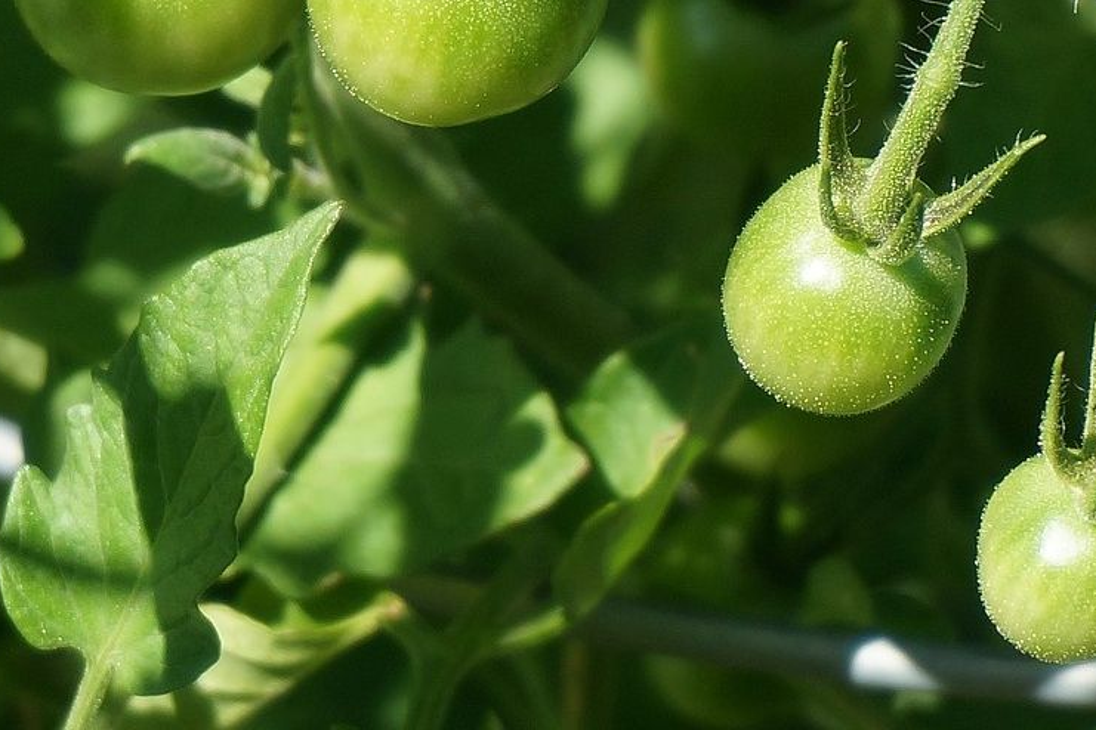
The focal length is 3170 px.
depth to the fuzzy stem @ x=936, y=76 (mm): 220
